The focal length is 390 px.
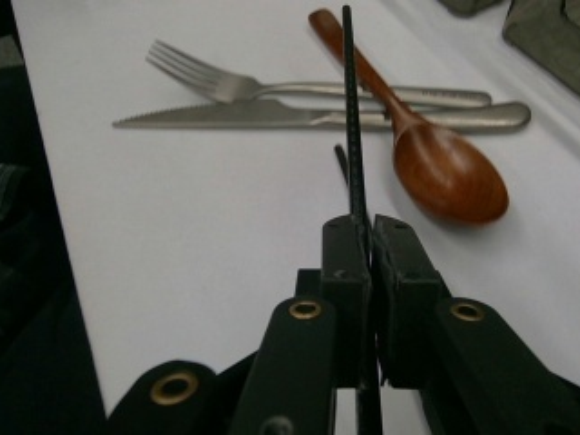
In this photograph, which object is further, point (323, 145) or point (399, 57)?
point (399, 57)

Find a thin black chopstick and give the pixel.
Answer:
(352, 109)

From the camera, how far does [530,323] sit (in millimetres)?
151

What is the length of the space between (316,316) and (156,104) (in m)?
0.21

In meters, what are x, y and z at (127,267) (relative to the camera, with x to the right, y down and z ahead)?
(-0.075, 0.023, 0.189)

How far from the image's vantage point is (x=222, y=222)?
0.19 metres

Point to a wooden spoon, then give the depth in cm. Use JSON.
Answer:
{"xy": [446, 171], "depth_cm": 16.4}

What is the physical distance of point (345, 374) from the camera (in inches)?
3.00

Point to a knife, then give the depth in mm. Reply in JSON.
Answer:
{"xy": [240, 115], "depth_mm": 222}

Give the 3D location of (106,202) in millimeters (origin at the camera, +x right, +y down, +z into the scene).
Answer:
(-94, -8, 211)

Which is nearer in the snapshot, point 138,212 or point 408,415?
point 408,415

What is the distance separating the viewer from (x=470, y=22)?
23.9 centimetres

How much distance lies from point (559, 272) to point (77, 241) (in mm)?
223

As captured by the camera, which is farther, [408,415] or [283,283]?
[283,283]

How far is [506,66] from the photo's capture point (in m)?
0.22

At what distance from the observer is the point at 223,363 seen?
0.16m

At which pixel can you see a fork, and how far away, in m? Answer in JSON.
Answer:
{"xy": [212, 84], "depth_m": 0.240}

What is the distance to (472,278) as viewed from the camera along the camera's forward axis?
0.533 feet

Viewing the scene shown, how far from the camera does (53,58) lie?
0.28 metres

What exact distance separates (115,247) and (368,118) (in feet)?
0.47
